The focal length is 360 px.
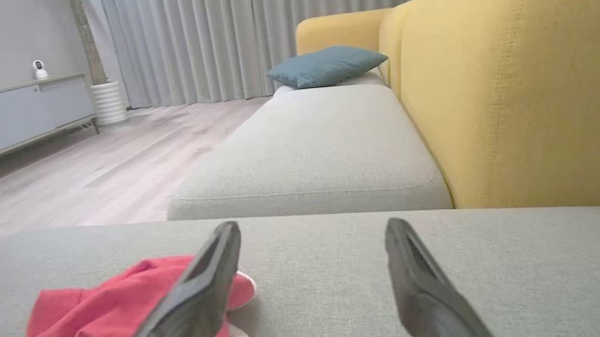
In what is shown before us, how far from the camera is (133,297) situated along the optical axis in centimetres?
21.7

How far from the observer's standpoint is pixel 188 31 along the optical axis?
3787 mm

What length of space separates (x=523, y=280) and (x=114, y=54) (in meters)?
4.385

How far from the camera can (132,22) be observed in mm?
3826

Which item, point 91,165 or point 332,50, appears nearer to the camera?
point 332,50

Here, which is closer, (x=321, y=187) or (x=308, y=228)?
(x=308, y=228)

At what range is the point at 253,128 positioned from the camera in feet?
3.464

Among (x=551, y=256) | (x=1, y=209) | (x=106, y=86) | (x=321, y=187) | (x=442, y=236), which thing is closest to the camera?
(x=551, y=256)

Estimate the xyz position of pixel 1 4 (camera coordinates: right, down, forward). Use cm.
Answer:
(-215.6, -118.7, 267.7)

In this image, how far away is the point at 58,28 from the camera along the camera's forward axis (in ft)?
10.371

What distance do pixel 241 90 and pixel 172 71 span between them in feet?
2.478

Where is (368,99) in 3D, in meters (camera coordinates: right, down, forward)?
(0.239, -0.240, 1.285)

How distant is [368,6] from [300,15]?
647 millimetres

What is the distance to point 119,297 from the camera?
0.216m

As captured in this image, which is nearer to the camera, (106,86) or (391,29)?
(391,29)

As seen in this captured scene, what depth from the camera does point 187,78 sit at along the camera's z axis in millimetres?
3949

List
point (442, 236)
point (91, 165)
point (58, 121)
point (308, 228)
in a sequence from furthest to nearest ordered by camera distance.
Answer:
point (58, 121) > point (91, 165) > point (308, 228) > point (442, 236)

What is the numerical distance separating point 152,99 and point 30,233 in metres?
3.812

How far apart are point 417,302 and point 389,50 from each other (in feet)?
6.098

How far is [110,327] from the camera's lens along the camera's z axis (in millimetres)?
201

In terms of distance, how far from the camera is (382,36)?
7.753 feet

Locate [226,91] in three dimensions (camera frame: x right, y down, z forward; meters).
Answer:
(-0.775, -0.805, 3.943)

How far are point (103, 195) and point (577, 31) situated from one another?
1.833 meters
